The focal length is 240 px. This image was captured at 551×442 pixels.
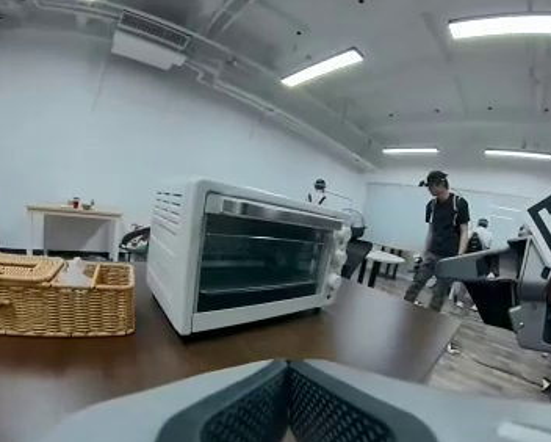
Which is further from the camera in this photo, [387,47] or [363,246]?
[387,47]

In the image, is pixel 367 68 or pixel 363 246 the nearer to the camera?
pixel 363 246

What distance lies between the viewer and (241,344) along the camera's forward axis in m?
0.383

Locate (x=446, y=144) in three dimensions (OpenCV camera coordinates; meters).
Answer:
(4.151, -1.956, 4.944)

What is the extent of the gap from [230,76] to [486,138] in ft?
17.641

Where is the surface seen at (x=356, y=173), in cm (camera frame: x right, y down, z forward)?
(215.5, -131.4, 615.7)

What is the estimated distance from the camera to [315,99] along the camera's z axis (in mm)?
4082

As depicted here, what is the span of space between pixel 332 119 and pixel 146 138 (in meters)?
3.766

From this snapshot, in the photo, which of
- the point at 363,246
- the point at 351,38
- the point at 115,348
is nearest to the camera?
the point at 115,348

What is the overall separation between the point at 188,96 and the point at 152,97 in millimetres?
562

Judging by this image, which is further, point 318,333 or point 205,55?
point 205,55

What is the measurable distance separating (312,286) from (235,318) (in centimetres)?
22.2

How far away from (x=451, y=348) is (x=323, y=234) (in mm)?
2264

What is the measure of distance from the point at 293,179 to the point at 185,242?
15.568ft

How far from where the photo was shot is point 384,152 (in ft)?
19.559

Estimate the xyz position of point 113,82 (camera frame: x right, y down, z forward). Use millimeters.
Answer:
(-2246, -1978, 2749)

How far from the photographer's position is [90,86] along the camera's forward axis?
2.564 m

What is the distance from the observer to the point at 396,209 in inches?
215.48

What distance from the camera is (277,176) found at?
470.5 centimetres

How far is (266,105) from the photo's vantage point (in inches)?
153.17

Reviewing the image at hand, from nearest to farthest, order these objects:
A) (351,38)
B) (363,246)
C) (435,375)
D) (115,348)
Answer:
(115,348) < (435,375) < (363,246) < (351,38)

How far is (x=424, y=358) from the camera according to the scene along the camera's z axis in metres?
0.389

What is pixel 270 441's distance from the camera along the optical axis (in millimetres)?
78
